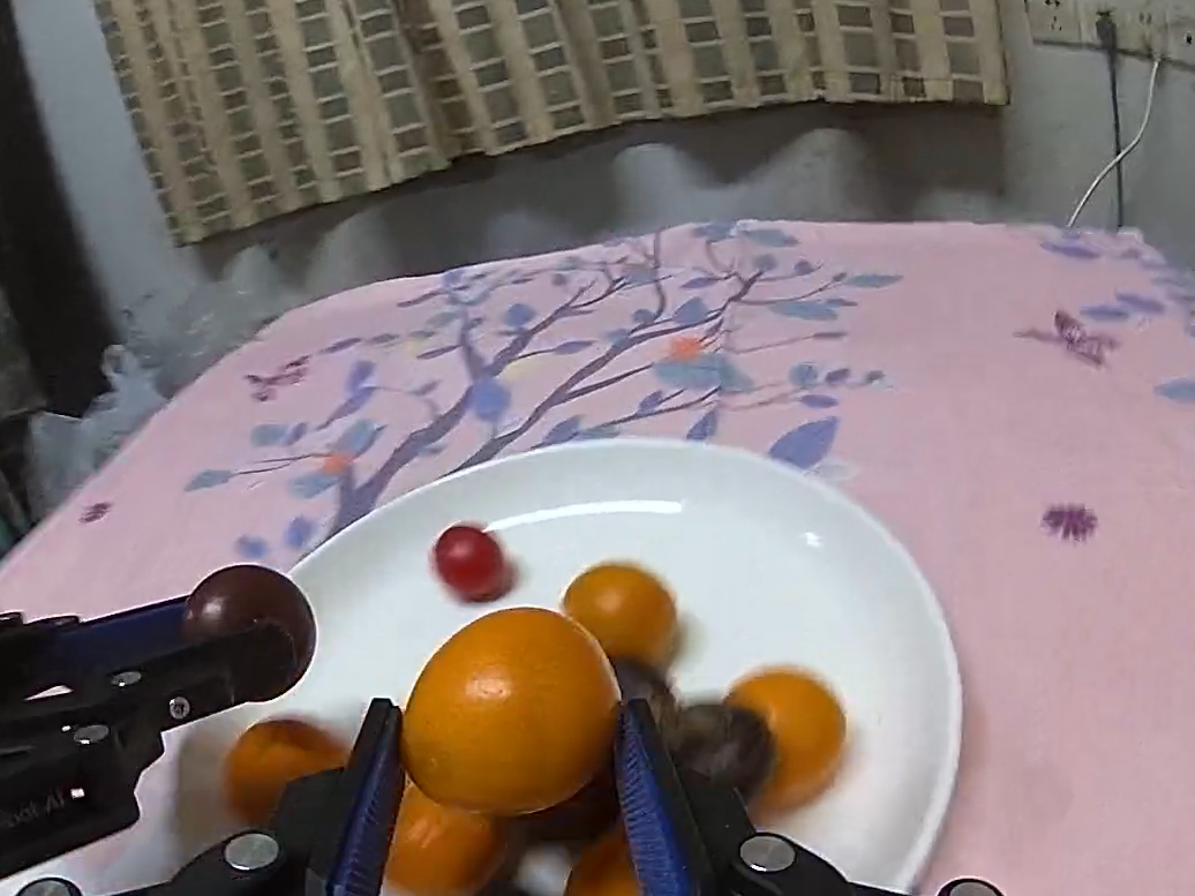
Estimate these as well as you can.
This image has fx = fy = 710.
Planning a pinch grasp on the orange fruit located at (510, 714): how wide is it?
Answer:
36 millimeters
Could you work out the distance between the orange fruit located at (510, 714) and the red cherry tomato located at (472, 563)?
Answer:
171 millimeters
What's the depth to the white plate?
Answer:
247 millimeters
